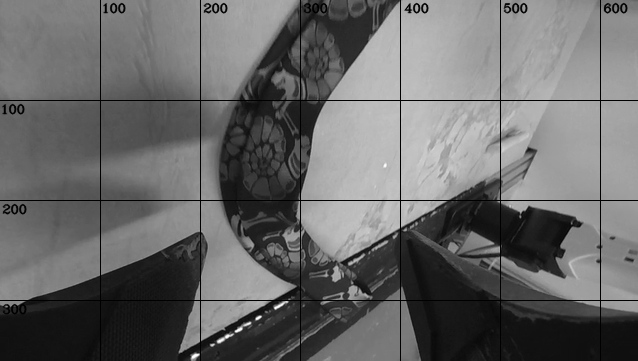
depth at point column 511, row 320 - 7 centimetres
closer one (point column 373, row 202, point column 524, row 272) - point column 373, row 202
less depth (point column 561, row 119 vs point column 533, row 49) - point column 533, row 49
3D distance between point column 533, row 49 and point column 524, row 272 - 51 centimetres
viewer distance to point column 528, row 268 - 44 centimetres
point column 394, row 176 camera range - 31 centimetres
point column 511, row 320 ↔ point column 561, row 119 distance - 76 centimetres
